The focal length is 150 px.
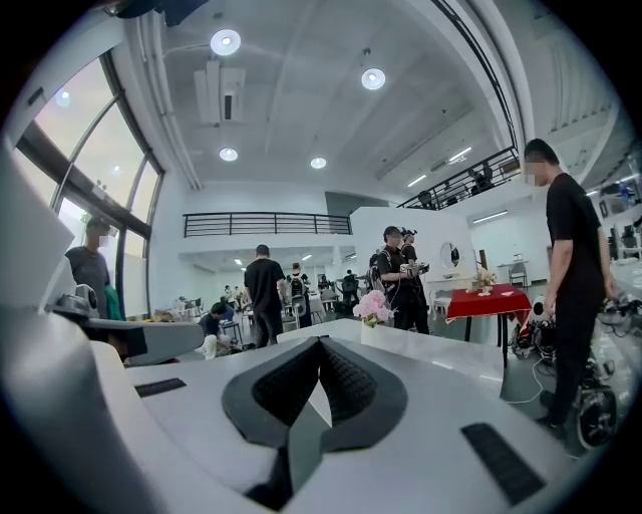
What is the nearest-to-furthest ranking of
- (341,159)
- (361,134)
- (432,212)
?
(432,212), (361,134), (341,159)

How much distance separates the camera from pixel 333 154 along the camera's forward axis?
5.00 metres

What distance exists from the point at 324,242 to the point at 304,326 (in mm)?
3035

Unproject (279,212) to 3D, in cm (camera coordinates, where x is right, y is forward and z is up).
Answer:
(-142.9, 492.9, 171.3)

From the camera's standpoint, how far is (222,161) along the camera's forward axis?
4.21m

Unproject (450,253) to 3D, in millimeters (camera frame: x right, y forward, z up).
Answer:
(2834, 2726, 200)

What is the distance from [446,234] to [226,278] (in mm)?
8038

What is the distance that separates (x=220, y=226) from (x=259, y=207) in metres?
1.42

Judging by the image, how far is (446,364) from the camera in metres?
0.40

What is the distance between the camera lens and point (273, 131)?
3.70m

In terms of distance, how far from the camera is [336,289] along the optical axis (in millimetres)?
4607

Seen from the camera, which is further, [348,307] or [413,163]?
[413,163]

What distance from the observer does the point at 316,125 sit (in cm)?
375.6

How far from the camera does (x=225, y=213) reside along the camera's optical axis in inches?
167.16

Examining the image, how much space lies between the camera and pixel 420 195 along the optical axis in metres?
4.59

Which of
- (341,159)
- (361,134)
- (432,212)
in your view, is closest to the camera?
(432,212)

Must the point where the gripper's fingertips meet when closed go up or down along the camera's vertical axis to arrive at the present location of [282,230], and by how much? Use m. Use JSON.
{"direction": "up", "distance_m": 1.130}

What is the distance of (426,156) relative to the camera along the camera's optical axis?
16.056 feet

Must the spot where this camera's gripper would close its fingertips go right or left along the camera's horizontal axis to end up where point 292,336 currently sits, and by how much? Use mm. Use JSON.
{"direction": "left", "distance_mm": 198}

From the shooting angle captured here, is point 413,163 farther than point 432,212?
Yes

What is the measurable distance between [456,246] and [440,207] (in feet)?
8.38

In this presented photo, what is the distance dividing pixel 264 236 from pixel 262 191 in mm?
1741

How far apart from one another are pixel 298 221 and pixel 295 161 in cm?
247.9

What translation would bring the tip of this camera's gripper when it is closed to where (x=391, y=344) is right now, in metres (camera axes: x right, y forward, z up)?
(0.368, 0.577, -0.369)

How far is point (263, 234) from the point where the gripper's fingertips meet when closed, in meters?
4.91

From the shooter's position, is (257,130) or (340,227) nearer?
(257,130)

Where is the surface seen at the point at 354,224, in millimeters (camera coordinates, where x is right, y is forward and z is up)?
(1245, 5509, 1429)
